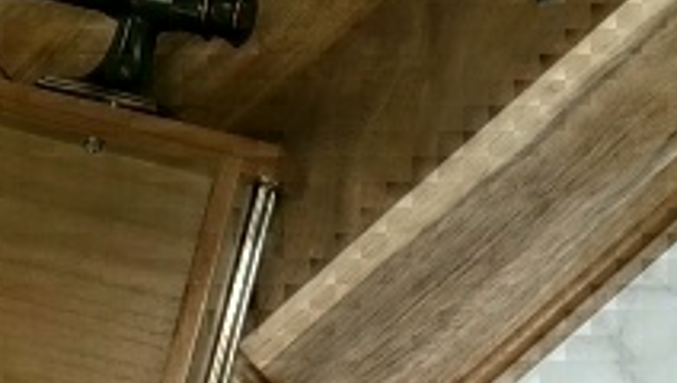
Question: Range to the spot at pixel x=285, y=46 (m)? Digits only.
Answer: 0.438

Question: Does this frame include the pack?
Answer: No

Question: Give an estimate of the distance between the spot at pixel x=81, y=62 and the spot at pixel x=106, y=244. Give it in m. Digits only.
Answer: 0.087

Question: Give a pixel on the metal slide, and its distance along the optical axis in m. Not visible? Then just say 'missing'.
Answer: x=215, y=381, 0.366 m

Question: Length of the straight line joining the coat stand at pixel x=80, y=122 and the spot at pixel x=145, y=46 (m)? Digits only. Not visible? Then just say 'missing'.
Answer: missing

